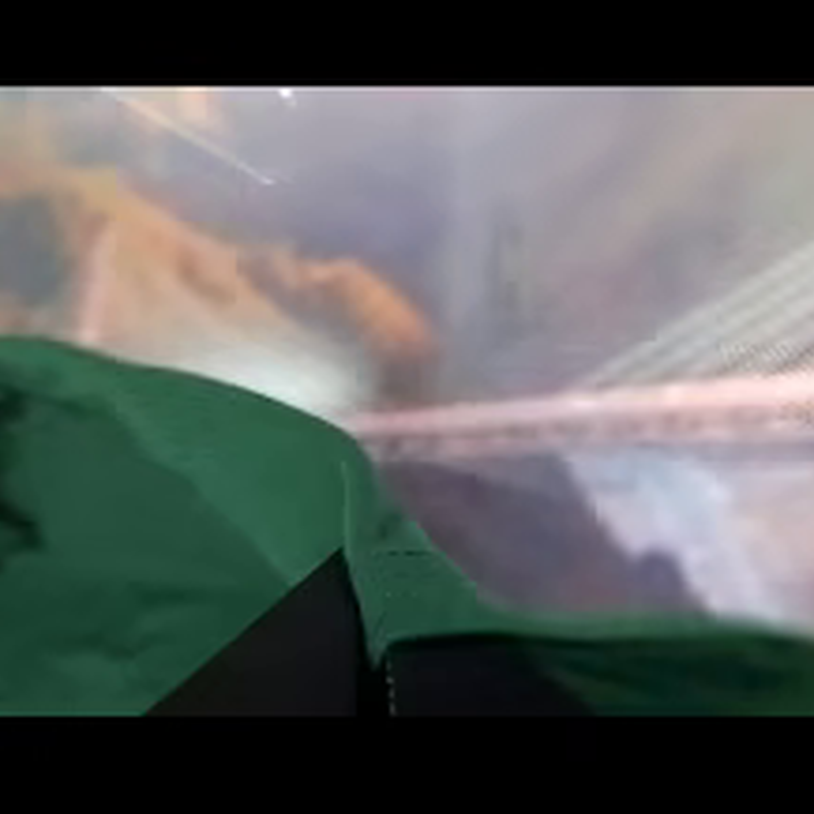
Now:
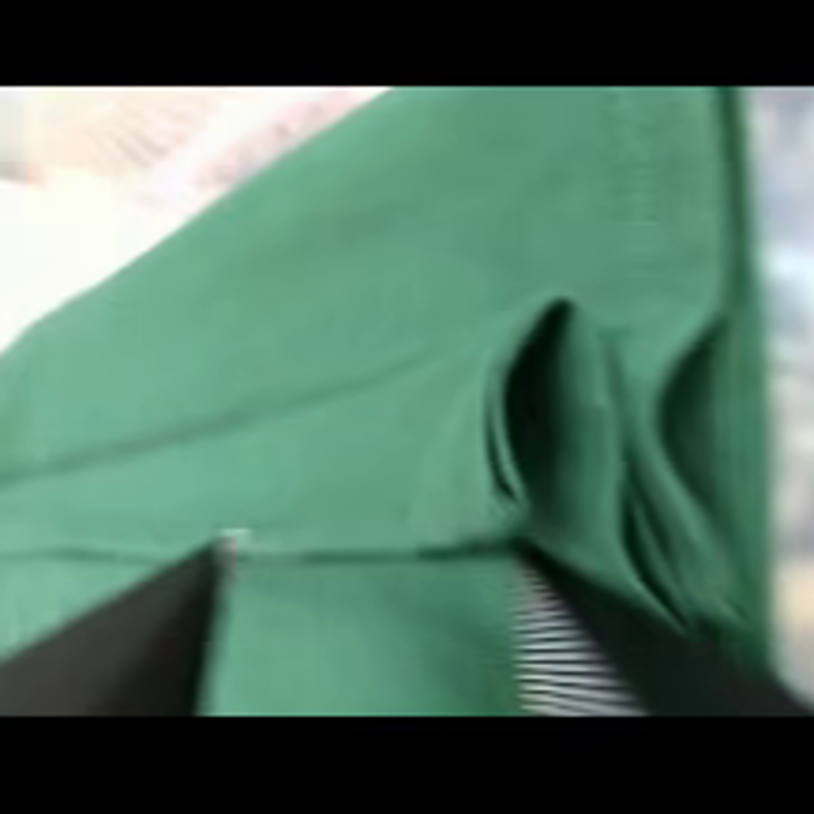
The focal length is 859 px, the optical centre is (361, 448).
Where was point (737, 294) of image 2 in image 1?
out of view
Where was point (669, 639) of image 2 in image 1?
on the gripper
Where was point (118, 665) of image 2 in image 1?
on the gripper
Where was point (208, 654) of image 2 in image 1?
on the gripper
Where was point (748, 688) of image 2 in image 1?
on the gripper
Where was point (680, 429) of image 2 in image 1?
out of view
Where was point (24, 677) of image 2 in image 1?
on the gripper
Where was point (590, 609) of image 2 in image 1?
on the gripper
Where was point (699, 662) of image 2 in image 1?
on the gripper
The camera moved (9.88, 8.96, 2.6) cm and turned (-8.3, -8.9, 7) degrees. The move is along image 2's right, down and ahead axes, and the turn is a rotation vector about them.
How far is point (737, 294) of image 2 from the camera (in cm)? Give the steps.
Match in image 1: out of view, so can't triangulate
Depth by eye ≈ 18.3 cm
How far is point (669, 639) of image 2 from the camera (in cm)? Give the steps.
Match in image 1: it moves with the camera, so can't triangulate
Depth by eye ≈ 14.4 cm
